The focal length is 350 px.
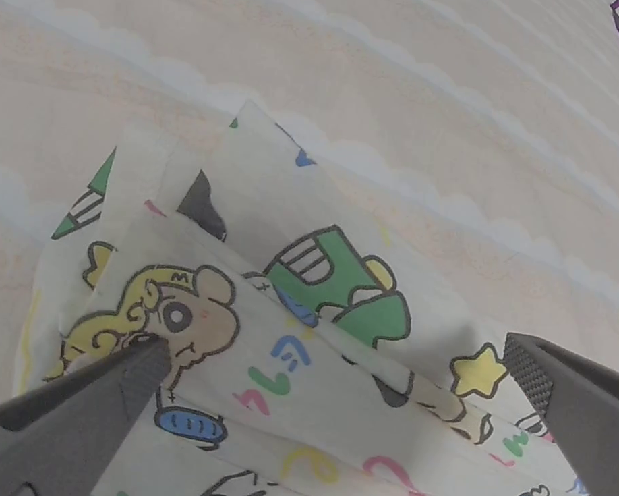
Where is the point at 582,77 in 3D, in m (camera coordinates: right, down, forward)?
(0.263, -0.152, 0.249)

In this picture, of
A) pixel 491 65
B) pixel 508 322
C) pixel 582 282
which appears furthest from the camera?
pixel 491 65

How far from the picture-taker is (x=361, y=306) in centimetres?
11.2

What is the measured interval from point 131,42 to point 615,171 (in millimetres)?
343

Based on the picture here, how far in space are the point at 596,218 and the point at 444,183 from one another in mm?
134

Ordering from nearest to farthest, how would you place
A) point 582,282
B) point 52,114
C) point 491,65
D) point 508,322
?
point 52,114, point 508,322, point 582,282, point 491,65

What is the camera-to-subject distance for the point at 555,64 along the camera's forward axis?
0.23 m

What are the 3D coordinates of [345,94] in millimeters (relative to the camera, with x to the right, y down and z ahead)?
(16, -71, 152)

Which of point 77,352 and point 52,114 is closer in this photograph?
point 77,352

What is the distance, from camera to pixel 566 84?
0.23m

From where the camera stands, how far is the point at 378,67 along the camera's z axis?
163 millimetres

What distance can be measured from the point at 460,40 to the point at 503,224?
0.13m

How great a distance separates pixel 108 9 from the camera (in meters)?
0.13

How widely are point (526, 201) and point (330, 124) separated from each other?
0.12m

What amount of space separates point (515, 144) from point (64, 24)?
0.812 ft

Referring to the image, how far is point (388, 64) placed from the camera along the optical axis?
16.6 cm

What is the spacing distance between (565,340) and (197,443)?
6.76 inches

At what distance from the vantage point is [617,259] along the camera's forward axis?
0.618 ft

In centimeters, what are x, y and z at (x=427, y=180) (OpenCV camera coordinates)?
(5.4, -3.0, 15.3)

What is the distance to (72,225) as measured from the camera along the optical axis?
4.01 inches

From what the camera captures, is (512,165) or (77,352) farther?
(512,165)

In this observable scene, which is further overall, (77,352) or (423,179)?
(423,179)

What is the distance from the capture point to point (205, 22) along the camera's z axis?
0.14 meters
